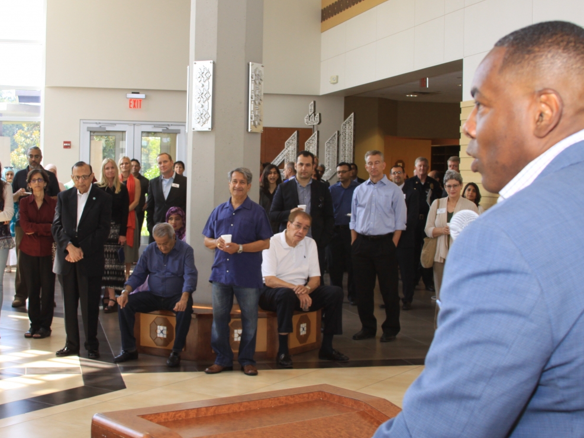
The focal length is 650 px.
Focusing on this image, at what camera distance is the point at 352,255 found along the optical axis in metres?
6.30

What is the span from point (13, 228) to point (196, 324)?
12.1 feet

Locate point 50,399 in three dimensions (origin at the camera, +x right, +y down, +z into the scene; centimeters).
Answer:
(-157, 117, 417)

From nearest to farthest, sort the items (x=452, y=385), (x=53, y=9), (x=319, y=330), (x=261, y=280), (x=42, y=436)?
(x=452, y=385)
(x=42, y=436)
(x=261, y=280)
(x=319, y=330)
(x=53, y=9)

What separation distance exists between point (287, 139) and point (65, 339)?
320 inches

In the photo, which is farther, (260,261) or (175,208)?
(175,208)

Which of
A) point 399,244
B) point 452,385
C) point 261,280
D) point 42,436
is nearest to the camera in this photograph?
point 452,385

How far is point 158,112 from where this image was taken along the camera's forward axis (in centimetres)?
1276

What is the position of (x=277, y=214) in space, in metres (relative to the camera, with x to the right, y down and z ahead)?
(-0.15, -0.05, 6.75)

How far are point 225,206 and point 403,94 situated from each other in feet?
34.1

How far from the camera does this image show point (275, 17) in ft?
42.3

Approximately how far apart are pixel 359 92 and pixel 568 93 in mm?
12365

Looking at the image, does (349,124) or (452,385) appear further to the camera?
(349,124)

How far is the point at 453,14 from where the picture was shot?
8.80 m

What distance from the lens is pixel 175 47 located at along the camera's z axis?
12638mm

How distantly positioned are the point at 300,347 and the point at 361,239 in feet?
3.99

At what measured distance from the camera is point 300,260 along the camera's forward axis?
544 cm

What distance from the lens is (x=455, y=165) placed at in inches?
316

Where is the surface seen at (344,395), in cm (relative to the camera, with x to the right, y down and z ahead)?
(16, 53, 195)

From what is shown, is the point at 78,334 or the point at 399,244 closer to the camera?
the point at 78,334

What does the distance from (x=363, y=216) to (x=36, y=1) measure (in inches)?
389

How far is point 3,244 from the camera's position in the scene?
5.77 metres

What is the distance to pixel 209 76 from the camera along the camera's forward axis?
5487 mm
